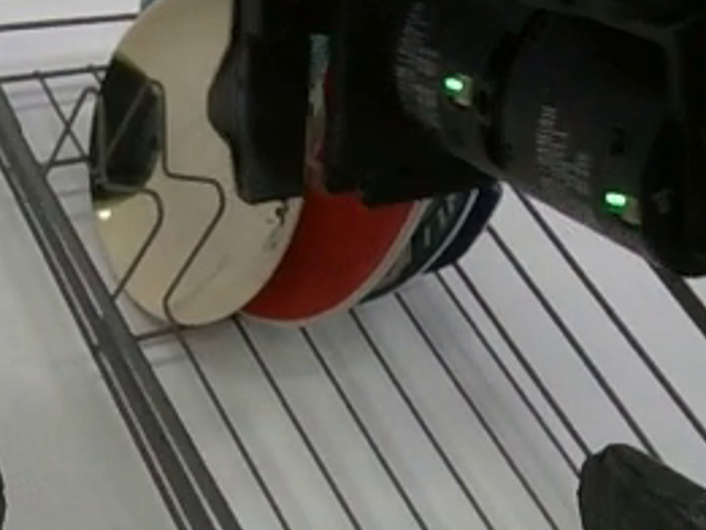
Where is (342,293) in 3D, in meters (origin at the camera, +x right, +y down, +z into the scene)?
(-0.005, 0.012, 0.439)

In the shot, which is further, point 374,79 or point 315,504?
point 315,504

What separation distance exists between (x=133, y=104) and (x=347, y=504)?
8.43 inches

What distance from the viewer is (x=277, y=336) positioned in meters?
0.522

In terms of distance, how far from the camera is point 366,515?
1.553 feet

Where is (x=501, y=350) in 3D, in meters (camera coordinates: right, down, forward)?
(0.079, 0.046, 0.567)

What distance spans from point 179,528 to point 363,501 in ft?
0.288

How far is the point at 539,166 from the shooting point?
23.5 cm

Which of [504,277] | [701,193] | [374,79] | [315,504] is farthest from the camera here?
[504,277]

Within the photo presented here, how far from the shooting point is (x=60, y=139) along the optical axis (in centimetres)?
55.3

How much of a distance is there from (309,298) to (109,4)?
0.926ft

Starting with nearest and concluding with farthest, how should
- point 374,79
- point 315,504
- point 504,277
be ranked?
point 374,79 < point 315,504 < point 504,277

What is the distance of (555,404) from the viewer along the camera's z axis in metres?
0.552

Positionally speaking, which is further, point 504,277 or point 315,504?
point 504,277

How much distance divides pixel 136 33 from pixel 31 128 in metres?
0.090

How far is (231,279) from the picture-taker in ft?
1.530

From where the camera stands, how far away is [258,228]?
451 millimetres

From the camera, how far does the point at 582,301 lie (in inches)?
24.05

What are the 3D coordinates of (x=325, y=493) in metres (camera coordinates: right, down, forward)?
(-0.012, 0.104, 0.473)

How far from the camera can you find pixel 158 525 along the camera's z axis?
43.6 cm

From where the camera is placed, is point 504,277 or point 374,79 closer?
point 374,79

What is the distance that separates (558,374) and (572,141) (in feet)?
1.176

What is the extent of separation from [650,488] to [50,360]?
0.388 metres
